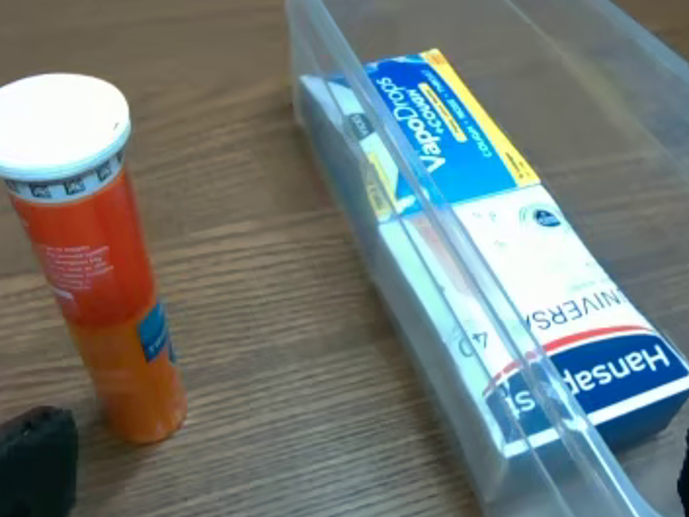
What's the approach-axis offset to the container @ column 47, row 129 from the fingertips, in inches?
The container @ column 47, row 129 is 2.4 in ahead.
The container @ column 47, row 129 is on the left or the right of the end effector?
Left.
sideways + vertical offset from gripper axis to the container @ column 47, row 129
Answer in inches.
Move 2.8 in to the left and 1.2 in up.
